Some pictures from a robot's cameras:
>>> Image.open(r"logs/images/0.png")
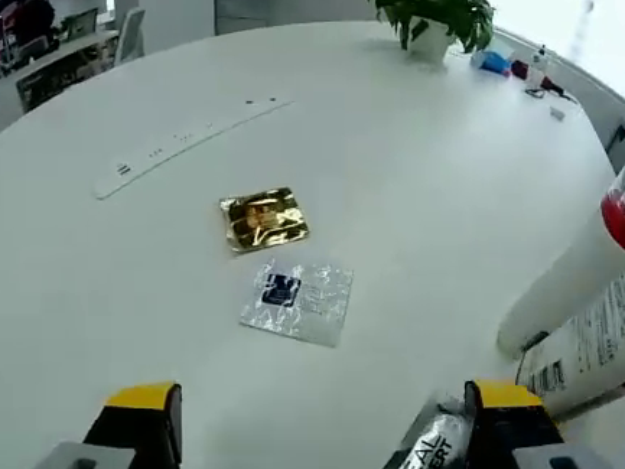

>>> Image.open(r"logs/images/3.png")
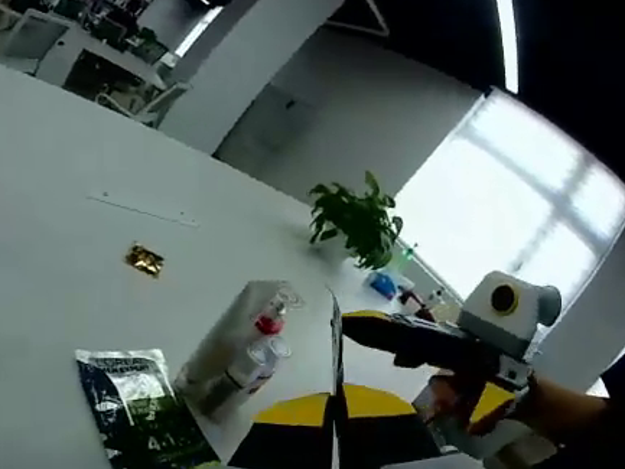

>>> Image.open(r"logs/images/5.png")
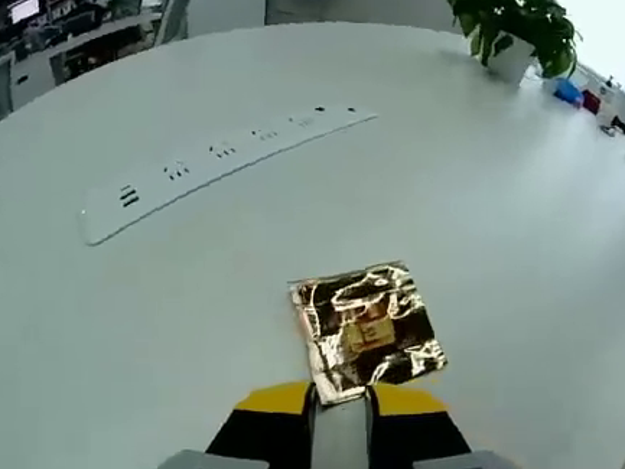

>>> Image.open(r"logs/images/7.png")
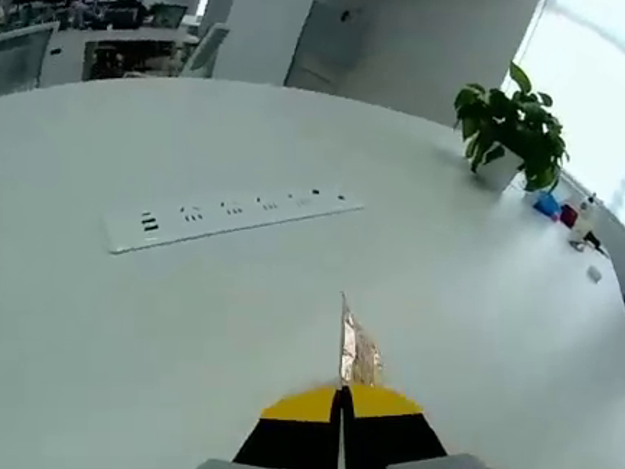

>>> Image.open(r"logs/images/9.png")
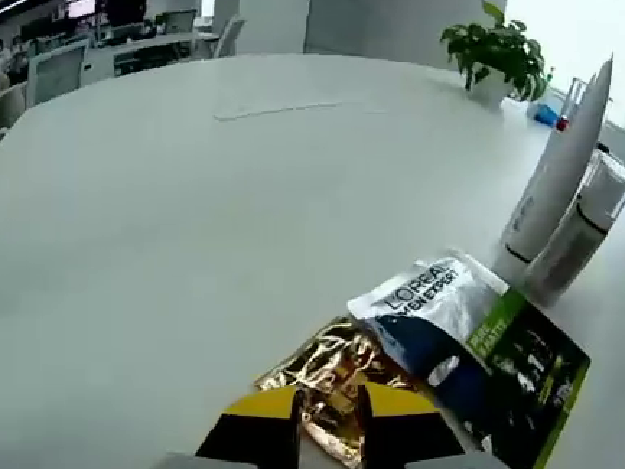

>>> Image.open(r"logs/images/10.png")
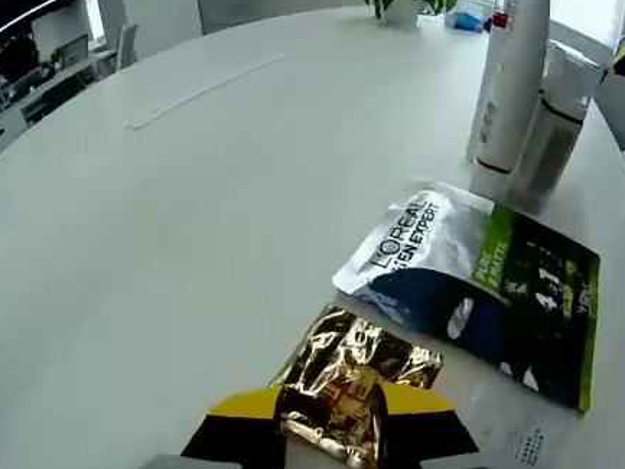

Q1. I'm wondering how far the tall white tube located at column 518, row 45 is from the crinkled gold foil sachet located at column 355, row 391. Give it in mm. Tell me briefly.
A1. Roughly 192 mm in a straight line.

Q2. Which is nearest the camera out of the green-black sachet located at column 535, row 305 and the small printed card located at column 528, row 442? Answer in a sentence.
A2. The small printed card is the nearer one.

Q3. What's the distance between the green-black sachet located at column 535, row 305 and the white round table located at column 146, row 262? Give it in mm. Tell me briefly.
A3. About 238 mm, straight-line.

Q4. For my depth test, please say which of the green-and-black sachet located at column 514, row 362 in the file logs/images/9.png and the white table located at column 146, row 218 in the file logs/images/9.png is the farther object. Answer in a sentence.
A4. The white table is deeper.

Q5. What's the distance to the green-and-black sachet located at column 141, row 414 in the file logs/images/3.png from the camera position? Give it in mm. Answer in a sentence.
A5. That's 236 mm.

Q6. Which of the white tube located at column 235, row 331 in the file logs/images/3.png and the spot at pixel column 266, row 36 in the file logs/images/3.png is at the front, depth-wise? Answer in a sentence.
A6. The white tube located at column 235, row 331 in the file logs/images/3.png sits closer.

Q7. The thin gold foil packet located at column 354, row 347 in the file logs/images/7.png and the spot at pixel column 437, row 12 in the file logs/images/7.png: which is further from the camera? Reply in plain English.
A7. The spot at pixel column 437, row 12 in the file logs/images/7.png.

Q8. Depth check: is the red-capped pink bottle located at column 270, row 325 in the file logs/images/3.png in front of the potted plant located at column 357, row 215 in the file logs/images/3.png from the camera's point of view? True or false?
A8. true

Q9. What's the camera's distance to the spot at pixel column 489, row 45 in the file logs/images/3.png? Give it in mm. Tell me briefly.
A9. Close to 2074 mm.

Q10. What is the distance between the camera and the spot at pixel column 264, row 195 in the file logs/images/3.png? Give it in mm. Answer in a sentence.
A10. I'd estimate 1342 mm.

